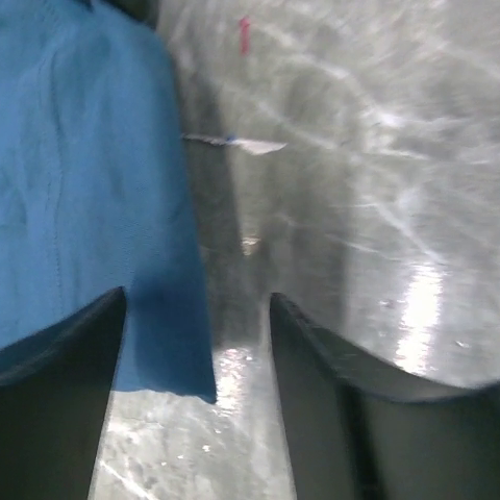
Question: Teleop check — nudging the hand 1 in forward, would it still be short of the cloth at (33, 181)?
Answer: yes

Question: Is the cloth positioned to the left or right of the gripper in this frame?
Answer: left

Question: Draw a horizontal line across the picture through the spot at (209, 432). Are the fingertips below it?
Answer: no

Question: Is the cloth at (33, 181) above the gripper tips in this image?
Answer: yes

